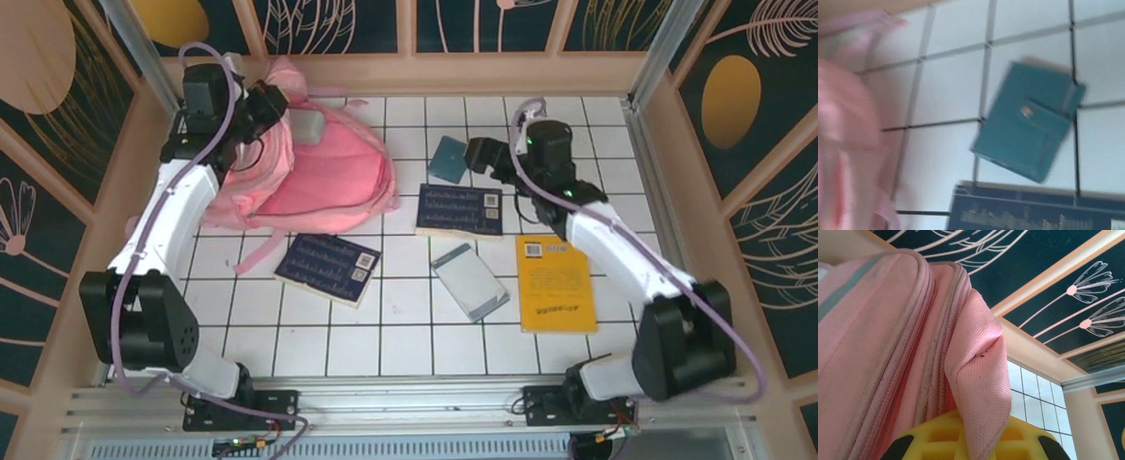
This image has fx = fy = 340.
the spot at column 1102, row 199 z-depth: 0.277 m
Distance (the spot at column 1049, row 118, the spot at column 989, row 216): 0.106 m
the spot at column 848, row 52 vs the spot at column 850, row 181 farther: the spot at column 848, row 52
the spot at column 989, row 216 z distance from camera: 0.311 m
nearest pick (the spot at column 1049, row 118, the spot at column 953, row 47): the spot at column 1049, row 118
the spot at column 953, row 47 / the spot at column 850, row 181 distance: 0.221 m
